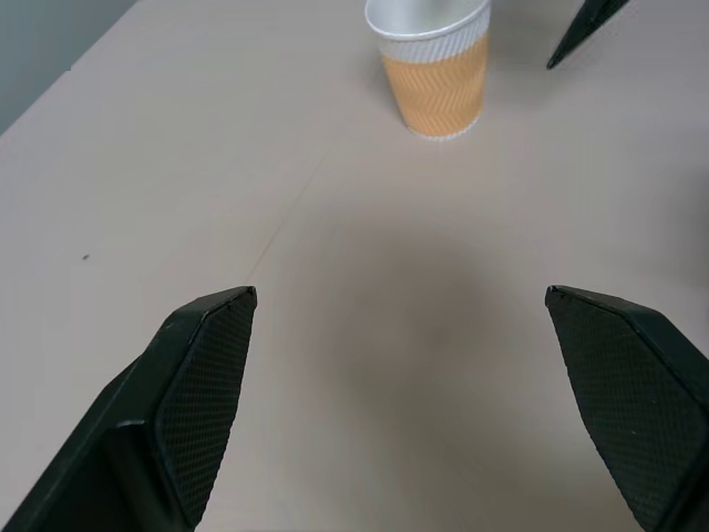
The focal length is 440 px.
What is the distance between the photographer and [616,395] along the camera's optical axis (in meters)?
0.08

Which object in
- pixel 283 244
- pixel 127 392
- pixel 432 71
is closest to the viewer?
pixel 127 392

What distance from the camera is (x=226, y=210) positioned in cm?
33.7

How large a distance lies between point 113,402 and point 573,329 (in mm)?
87

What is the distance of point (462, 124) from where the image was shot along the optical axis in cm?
29.7

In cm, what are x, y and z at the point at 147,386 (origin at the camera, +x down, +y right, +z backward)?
(1.7, -3.0, -6.2)

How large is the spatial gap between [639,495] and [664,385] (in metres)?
0.02

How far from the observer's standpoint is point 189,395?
6.7cm

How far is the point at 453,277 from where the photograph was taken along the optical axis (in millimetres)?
248

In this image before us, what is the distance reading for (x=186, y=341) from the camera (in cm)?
7.0

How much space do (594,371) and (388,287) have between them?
0.578 ft

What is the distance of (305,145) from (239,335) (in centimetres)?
27.5

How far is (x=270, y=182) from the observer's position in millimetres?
336

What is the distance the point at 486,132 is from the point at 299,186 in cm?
13.7

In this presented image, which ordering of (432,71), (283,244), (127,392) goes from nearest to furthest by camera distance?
(127,392) → (432,71) → (283,244)

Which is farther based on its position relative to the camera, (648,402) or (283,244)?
(283,244)

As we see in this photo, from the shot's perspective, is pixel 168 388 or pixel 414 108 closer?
pixel 168 388

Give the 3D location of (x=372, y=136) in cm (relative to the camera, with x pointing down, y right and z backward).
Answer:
(-9.8, 1.3, -32.6)

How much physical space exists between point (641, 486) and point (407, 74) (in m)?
0.24

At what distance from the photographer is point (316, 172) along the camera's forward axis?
32.7cm

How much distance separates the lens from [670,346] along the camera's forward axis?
2.69 inches

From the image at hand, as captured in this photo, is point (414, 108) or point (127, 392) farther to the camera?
point (414, 108)

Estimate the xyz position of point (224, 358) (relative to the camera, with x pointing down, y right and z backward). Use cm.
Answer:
(1.7, -2.4, -8.2)
